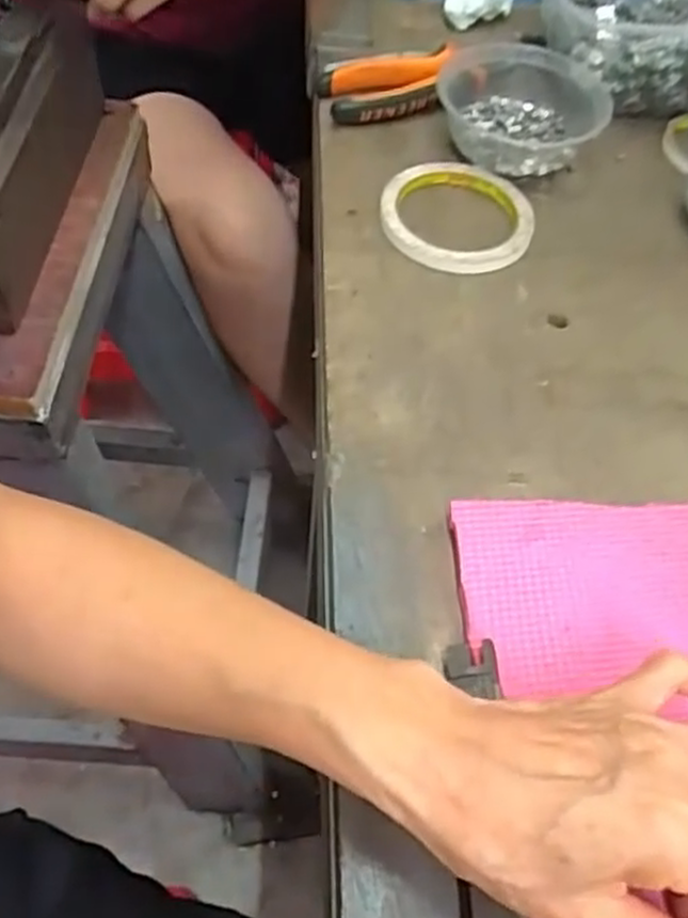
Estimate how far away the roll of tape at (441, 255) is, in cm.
51.9
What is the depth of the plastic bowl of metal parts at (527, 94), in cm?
56.7
